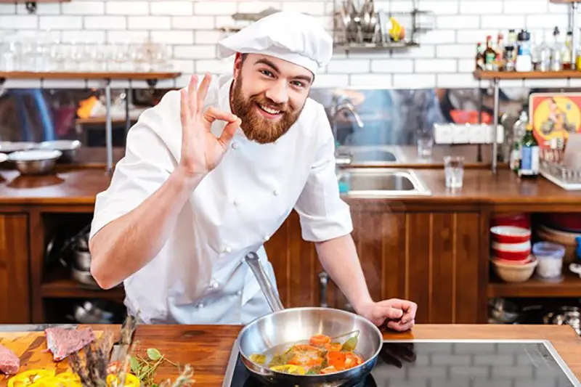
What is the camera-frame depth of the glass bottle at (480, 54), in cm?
466.8
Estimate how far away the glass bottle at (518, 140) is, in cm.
475.0
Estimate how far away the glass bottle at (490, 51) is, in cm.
460.5
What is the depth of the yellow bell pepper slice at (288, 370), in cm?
186.9
